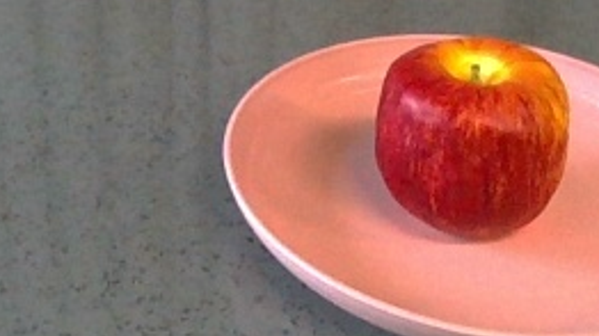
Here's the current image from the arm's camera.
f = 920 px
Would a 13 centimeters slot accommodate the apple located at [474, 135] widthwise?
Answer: yes
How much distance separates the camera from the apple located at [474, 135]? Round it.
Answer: Estimated at 30 centimeters.
